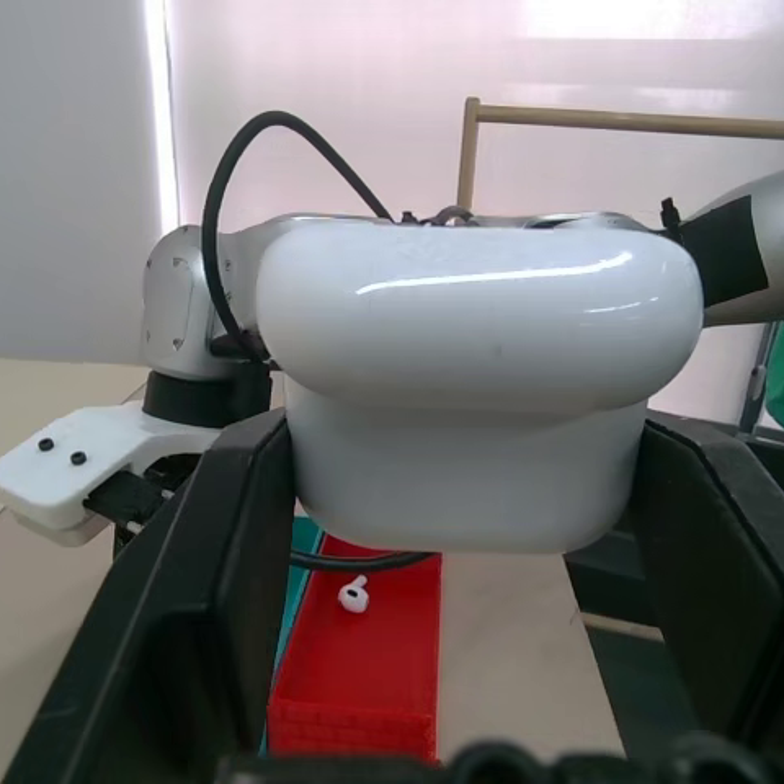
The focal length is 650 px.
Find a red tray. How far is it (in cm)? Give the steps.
Pixel: (355, 690)
Opposite edges: (286, 653), (436, 658)
Span in pixels = √((436 - 286)² + (658 - 653)²) = 150 px
Physical span ≈ 7.5 cm
Depth = focal length × physical span / span in pixels = 650 × 7.5 / 150 = 32.5 cm
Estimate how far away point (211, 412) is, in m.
0.288
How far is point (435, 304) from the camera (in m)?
0.073
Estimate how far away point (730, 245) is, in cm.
29.8
